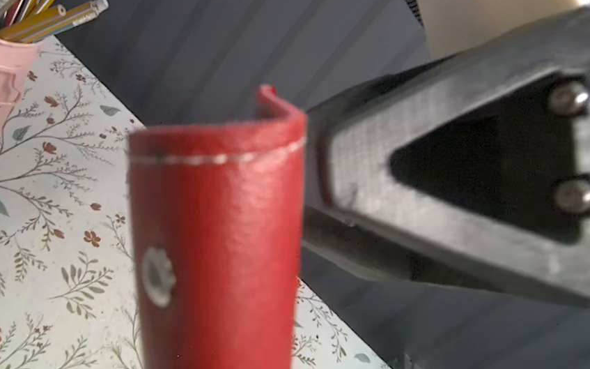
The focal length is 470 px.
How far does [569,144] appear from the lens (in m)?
0.120

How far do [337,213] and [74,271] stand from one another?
328 mm

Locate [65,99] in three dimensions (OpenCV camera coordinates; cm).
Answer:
(-26.2, -9.1, 49.6)

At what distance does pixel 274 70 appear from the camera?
23.46 inches

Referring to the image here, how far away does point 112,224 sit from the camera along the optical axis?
425 mm

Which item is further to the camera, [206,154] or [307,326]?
[307,326]

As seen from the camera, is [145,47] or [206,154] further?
[145,47]

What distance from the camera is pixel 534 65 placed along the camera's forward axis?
0.375 ft

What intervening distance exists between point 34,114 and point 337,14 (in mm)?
355

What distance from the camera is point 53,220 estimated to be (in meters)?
0.375

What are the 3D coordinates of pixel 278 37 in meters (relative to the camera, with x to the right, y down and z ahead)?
(-0.025, -0.169, 0.583)

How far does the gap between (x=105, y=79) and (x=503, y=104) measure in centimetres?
62.6

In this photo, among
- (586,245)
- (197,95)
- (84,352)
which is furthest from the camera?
(197,95)

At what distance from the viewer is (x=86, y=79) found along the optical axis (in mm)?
551

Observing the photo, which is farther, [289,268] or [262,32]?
[262,32]

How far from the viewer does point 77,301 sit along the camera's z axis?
0.342 meters

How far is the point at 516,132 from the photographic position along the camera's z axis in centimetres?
12.5

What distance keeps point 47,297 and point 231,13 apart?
39.6 cm

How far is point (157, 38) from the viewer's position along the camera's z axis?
2.006 ft

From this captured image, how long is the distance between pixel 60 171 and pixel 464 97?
1.334ft

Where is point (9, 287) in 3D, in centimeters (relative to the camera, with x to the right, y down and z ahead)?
(-20.6, 7.0, 30.7)

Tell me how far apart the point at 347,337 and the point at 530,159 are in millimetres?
502

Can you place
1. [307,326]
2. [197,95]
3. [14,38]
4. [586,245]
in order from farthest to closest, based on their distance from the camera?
[197,95] → [307,326] → [14,38] → [586,245]
